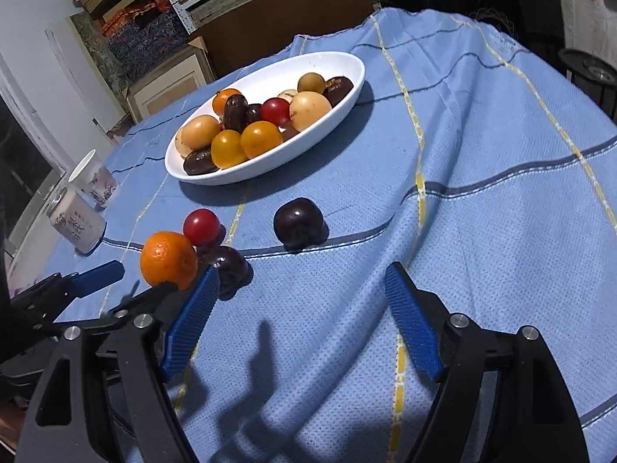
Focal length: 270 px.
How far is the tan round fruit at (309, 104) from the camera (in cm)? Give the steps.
Physical size ≈ 3.5 cm
Endpoints: (290, 120), (322, 95)
Size in the image = √((322 − 290)² + (120 − 95)²) = 41 px
Distance = focal length × physical size ÷ size in the image = 270 × 3.5 ÷ 41 = 23.0 cm
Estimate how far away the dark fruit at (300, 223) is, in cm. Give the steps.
Physical size ≈ 3.2 cm
Endpoints: (275, 233), (322, 215)
Size in the image = √((322 − 275)² + (233 − 215)²) = 50 px
Distance = focal length × physical size ÷ size in the image = 270 × 3.2 ÷ 50 = 17.3 cm
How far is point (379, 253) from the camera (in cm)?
13.6
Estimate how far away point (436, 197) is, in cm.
14.2
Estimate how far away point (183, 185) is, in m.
0.300
